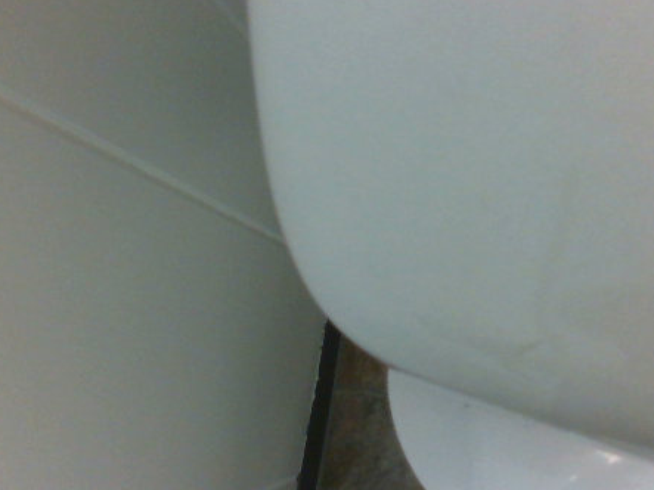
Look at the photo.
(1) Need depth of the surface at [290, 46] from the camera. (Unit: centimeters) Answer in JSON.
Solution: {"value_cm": 14.6}
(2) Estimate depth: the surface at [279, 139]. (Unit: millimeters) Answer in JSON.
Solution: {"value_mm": 148}
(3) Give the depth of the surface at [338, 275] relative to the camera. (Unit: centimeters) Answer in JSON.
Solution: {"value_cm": 14.2}
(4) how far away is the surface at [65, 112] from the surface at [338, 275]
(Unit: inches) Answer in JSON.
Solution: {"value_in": 10.1}
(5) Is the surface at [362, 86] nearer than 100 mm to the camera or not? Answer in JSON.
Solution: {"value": false}
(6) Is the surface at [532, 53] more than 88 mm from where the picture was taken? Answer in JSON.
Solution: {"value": true}
